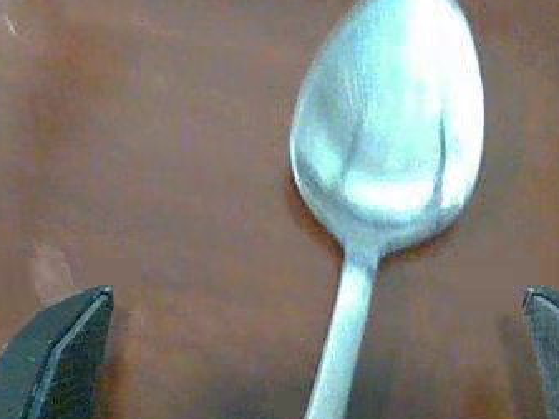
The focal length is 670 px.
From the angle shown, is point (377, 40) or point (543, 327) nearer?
point (543, 327)

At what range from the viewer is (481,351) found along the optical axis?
0.118m

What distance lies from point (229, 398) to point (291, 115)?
6.7 centimetres

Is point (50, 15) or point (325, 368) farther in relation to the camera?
point (50, 15)

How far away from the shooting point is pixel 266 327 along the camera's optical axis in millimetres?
117

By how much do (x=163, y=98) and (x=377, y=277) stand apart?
0.063 metres

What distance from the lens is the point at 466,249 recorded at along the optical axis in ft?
0.420

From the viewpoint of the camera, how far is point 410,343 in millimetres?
116

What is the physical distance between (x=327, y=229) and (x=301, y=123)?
2.2cm

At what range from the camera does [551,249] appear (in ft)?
0.437

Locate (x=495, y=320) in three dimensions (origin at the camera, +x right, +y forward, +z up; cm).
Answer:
(3.8, 12.2, -2.0)

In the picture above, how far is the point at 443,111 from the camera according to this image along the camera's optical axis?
13.4cm

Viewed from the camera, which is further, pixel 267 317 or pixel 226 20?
pixel 226 20

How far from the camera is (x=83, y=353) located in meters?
0.086

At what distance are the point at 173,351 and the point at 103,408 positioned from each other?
0.015 meters

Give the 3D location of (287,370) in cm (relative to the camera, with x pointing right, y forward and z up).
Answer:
(0.1, 11.3, -2.7)

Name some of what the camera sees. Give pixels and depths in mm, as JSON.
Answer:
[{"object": "spoon", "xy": [380, 166], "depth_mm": 129}]

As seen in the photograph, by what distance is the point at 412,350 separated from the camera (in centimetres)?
11.6
